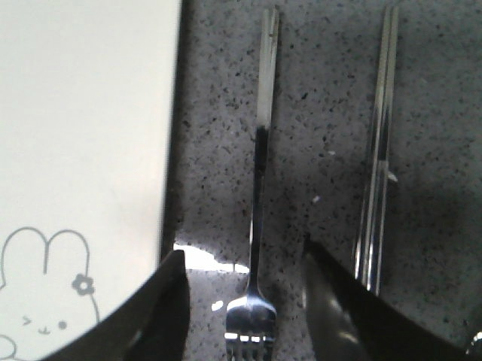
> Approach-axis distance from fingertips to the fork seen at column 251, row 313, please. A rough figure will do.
~0.04 meters
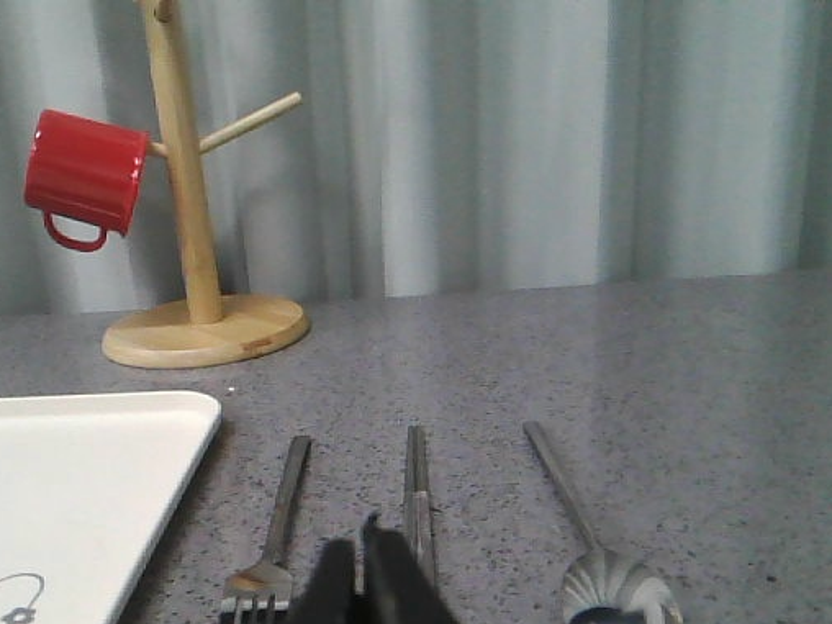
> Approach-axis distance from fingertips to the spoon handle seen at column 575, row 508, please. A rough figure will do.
~0.19 meters
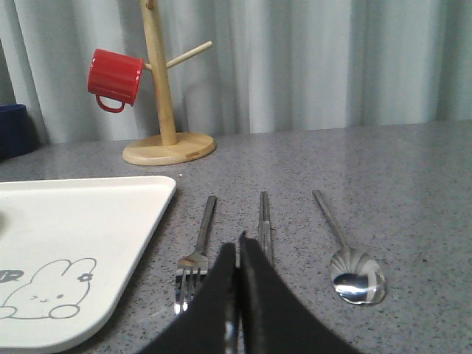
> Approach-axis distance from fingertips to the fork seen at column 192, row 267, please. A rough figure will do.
~0.13 meters
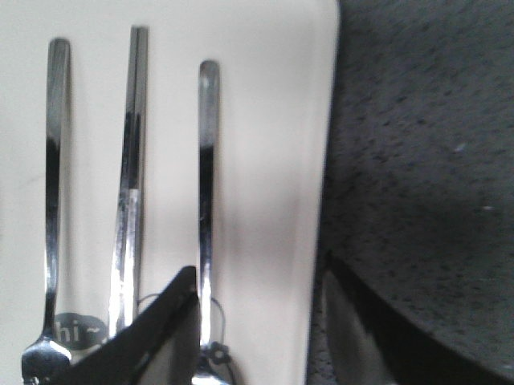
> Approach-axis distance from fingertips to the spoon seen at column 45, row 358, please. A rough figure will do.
~0.04 meters
